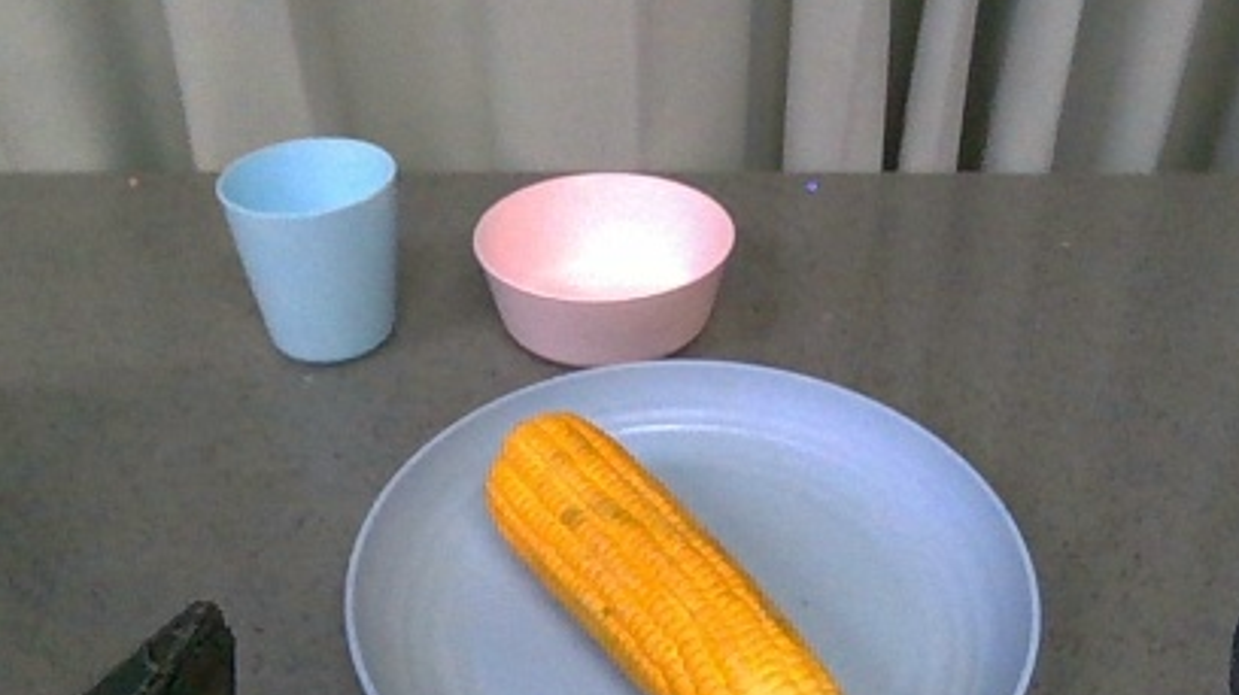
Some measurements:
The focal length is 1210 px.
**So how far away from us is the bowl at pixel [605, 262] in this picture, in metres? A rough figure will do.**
Approximately 0.60 metres

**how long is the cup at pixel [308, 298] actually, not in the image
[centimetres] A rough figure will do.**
Approximately 10 centimetres

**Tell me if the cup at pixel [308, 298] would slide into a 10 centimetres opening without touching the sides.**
Yep

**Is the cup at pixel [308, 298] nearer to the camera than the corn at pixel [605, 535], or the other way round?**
The corn

